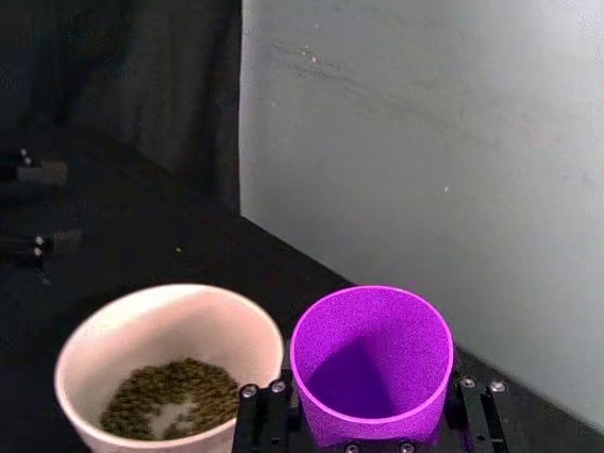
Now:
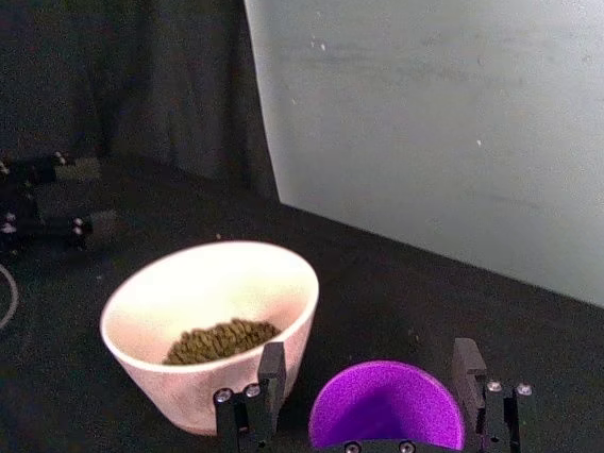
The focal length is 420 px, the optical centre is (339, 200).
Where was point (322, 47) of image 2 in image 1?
[313, 59]
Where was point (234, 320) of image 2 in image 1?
[188, 360]
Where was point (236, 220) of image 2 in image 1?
[198, 233]
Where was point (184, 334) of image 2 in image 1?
[135, 372]
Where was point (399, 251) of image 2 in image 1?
hidden
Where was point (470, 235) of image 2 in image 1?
[420, 272]
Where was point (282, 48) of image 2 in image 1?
[271, 49]
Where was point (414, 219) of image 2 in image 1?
[370, 245]
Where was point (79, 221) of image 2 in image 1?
[39, 240]
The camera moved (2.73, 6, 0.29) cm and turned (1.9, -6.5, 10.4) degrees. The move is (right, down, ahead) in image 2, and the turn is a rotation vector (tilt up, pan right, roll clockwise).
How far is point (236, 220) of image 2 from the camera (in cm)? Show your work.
Match in image 1: (198, 233)
Lens distortion: small
Without the rotation = (198, 233) rotated by (-1.9, 6.5, -10.4) degrees = (258, 266)
Shift in y = 266 - 220 = 46 px
Pixels from centre = 266 - 200 = 66 px
Depth = (focal length · move down - pixels from centre · move ahead) / shift = (420 · 6 - 66 · 0.29) / 46 = (2520 - 19.14) / 46 = 2500.86 / 46 = 54.4 cm
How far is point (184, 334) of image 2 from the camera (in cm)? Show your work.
Match in image 1: (135, 372)
Lens distortion: small
Without the rotation = (135, 372) rotated by (-1.9, 6.5, -10.4) degrees = (222, 410)
Shift in y = 410 - 334 = 76 px
Pixels from centre = 410 - 200 = 210 px
Depth = (focal length · move down - pixels from centre · move ahead) / shift = (420 · 6 - 210 · 0.29) / 76 = (2520 - 60.9) / 76 = 2459.1 / 76 = 32.4 cm
